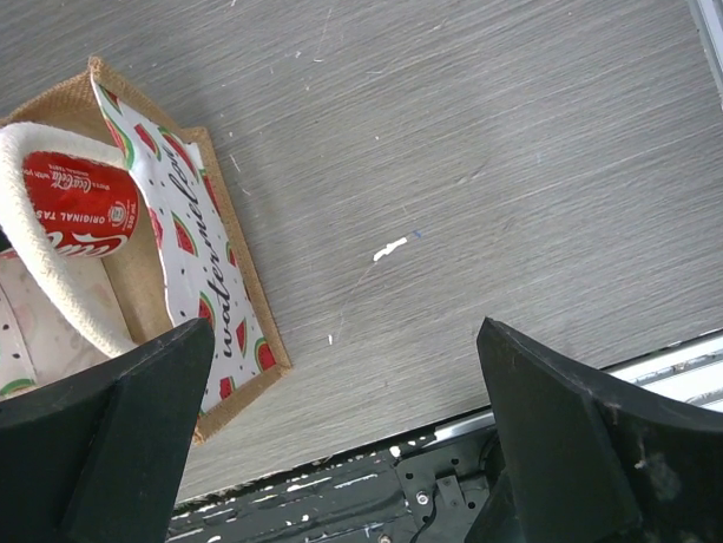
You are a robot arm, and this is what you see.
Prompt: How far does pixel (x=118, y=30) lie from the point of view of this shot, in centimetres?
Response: Approximately 39.4 cm.

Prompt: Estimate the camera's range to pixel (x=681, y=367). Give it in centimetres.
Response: Approximately 37.3 cm.

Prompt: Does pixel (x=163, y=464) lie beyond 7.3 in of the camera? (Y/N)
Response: N.

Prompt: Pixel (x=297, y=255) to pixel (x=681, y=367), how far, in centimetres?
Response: Approximately 32.4 cm.

